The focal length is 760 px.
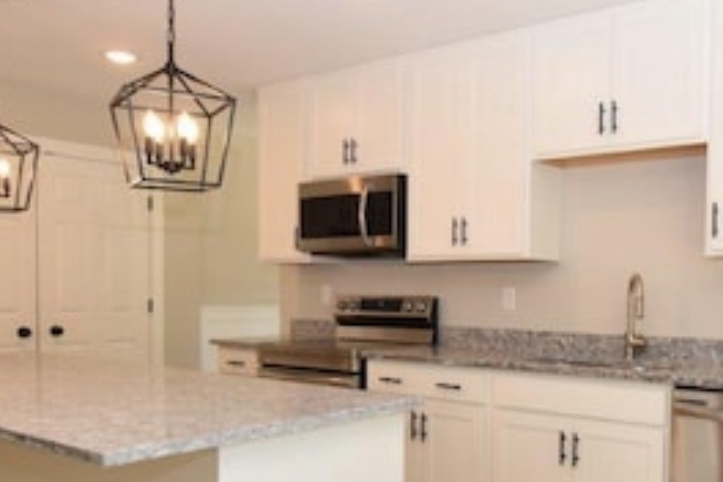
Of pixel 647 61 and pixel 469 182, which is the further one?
pixel 469 182

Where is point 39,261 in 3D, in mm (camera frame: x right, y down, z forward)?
(-1984, 159, 5307)

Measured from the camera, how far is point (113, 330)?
18.4 ft

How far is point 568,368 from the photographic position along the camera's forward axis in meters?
2.95

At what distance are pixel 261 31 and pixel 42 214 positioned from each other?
2316mm

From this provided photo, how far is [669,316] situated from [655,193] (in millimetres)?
559

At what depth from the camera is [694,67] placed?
2895mm

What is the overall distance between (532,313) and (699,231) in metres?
0.95

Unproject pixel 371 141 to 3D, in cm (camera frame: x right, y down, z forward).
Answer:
(9, -52, 419)

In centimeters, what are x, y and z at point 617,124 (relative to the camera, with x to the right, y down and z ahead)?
(109, -49, 312)

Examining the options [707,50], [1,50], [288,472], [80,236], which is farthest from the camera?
[80,236]

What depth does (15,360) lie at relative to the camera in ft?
11.4

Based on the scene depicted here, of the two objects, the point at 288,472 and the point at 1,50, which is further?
the point at 1,50

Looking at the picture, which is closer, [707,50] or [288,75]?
[707,50]

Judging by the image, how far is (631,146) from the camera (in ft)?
10.1

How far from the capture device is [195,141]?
265cm

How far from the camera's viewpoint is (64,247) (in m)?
5.41

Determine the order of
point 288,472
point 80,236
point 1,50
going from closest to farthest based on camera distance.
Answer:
point 288,472 < point 1,50 < point 80,236

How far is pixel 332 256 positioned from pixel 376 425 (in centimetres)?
241

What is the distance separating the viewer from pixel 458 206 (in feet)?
12.3

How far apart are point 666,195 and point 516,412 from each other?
117 cm

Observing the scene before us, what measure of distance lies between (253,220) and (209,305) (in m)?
0.91

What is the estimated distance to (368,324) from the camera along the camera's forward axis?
4.45 meters
